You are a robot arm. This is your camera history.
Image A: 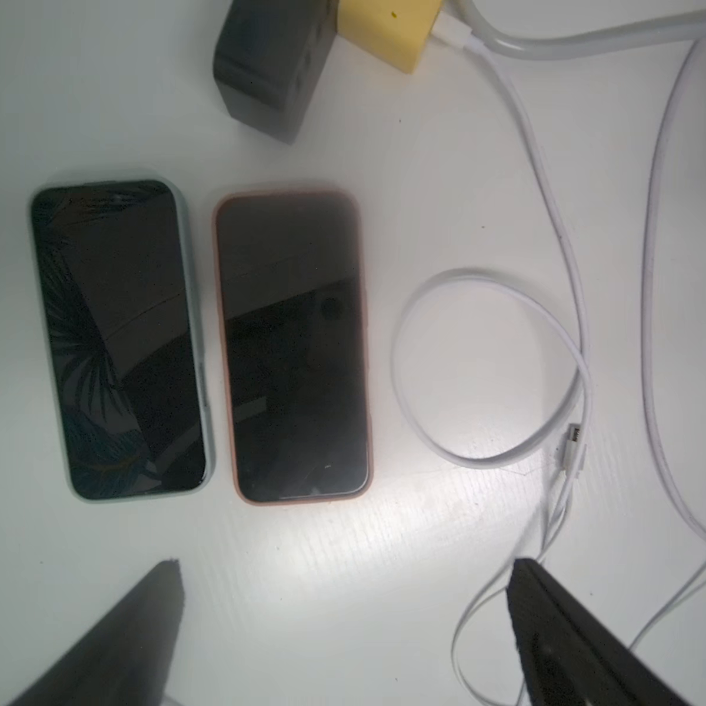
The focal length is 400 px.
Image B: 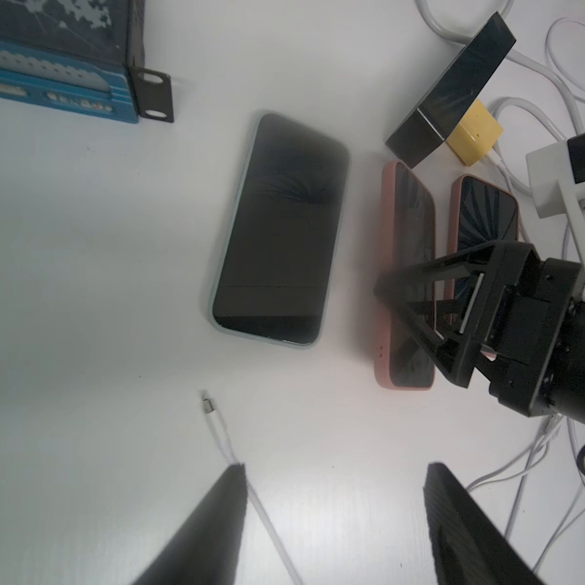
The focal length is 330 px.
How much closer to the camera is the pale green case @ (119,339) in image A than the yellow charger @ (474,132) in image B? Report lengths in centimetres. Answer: 9.0 cm.
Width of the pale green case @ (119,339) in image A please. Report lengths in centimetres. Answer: 7.2 cm.
